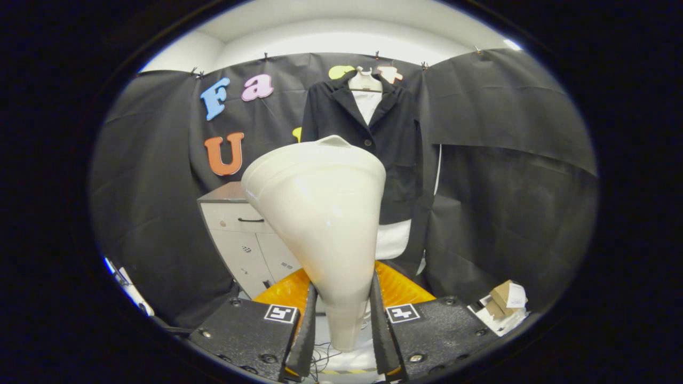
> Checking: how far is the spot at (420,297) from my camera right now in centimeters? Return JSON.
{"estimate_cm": 8}
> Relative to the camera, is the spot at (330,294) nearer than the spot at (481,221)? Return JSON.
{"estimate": true}
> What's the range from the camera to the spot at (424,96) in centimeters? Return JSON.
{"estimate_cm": 63}
